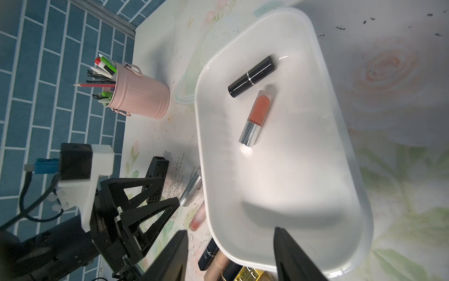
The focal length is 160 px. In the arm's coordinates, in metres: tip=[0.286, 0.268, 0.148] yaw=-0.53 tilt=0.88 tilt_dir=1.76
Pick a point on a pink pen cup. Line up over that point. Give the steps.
Pink pen cup: at (141, 97)
Spot straight below the gripper: (294, 203)
Gap right in the picture: about -0.299 m
Gap up in the picture: about 0.189 m
Picture right, in the arm's axes = (cos(yaw), sin(yaw)) = (cos(-0.53), sin(-0.53)) = (0.863, -0.506)
Picture up, in the arm's axes = (-sin(yaw), cos(yaw)) = (0.506, 0.863)
Move = gap right * picture right + gap up * picture up = -0.299 * (0.863, -0.506) + 0.189 * (0.506, 0.863) = (-0.162, 0.314) m
Goal = tip + move = (0.286, 0.268) + (-0.162, 0.314) = (0.124, 0.582) m
Distance to move = sqrt((-0.162)^2 + 0.314^2) = 0.353 m
Lined up before moving (within 0.02 m)? 0.353 >= 0.02, so no
